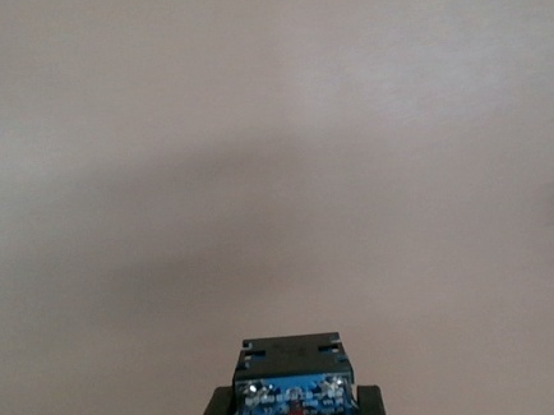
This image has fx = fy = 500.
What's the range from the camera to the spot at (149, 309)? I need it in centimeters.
47.4cm
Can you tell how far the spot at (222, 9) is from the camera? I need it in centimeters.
41.7cm
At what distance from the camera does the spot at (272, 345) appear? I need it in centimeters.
15.8cm
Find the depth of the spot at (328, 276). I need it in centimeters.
45.1cm
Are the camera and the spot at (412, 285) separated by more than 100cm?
no
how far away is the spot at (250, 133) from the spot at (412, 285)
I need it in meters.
0.200m
